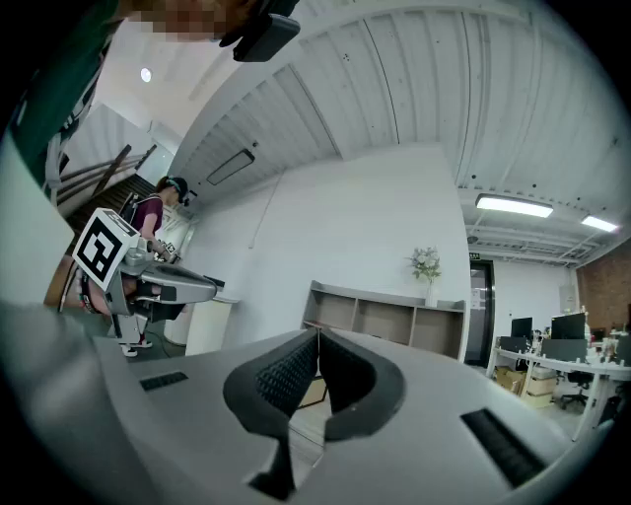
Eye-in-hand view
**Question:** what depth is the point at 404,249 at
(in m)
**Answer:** 0.96 meters

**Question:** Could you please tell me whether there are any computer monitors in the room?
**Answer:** Yes, there are computer monitors on the desks.

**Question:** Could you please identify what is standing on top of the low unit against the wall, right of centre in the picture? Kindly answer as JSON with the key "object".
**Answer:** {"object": "vase of flowers"}

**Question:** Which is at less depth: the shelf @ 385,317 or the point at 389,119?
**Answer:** the shelf @ 385,317

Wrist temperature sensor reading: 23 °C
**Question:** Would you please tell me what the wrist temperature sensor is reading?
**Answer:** It reads 23 °C.

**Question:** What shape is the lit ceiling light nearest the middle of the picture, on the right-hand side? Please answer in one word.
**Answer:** Rectangular

